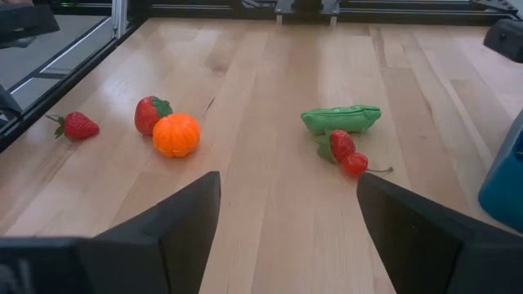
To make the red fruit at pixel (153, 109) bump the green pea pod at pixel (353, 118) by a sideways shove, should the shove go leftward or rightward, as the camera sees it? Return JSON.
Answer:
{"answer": "rightward"}
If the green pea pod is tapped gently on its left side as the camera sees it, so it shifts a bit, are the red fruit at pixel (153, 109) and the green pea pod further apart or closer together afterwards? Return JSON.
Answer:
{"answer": "further apart"}
